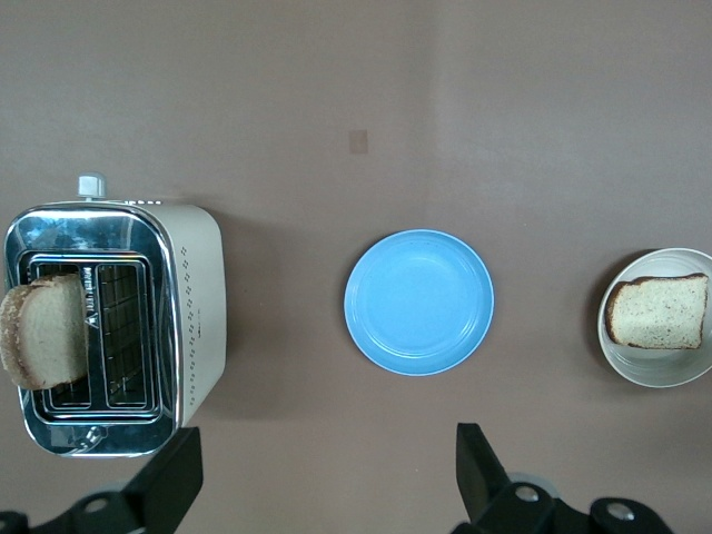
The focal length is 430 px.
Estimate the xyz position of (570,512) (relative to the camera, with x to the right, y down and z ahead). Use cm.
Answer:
(5.2, 6.0, 10.6)

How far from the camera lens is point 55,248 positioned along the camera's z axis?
38.4 centimetres

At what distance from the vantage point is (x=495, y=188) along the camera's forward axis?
0.573m

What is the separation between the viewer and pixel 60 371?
0.392 m

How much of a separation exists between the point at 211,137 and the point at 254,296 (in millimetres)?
213

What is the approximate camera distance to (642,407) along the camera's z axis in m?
0.630

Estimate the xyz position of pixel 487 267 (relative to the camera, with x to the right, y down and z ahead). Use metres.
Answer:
(0.175, -0.006, 0.589)

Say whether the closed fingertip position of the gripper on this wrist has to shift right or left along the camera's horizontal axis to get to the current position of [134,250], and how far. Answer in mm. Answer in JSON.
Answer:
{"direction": "left", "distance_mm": 193}

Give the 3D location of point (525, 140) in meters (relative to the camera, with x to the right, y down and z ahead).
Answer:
(0.218, -0.173, 0.565)

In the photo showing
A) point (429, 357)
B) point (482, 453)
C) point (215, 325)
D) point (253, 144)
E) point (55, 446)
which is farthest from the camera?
point (429, 357)

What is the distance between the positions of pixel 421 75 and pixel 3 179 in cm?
54.9

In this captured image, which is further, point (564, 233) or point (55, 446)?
point (564, 233)

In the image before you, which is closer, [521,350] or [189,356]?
[189,356]

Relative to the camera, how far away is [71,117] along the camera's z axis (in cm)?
53.8

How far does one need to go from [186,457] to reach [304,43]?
0.527m

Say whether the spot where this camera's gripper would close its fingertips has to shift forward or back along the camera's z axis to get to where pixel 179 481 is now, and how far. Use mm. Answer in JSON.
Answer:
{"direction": "back", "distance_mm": 33}

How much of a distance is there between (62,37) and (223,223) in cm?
29.2

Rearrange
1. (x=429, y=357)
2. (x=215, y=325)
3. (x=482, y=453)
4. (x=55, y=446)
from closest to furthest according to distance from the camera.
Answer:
(x=482, y=453), (x=55, y=446), (x=215, y=325), (x=429, y=357)

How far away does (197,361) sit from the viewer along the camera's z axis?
0.459 metres

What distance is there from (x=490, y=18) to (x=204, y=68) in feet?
1.197

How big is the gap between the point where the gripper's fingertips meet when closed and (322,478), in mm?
523

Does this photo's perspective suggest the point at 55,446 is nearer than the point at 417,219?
Yes

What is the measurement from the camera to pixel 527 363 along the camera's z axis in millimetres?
612

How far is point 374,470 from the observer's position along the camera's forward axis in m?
0.628

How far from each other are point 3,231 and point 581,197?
2.504 feet

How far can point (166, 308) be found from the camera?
0.400m

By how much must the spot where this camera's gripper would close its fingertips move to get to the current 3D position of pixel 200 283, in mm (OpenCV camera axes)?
(-161, -50, 299)
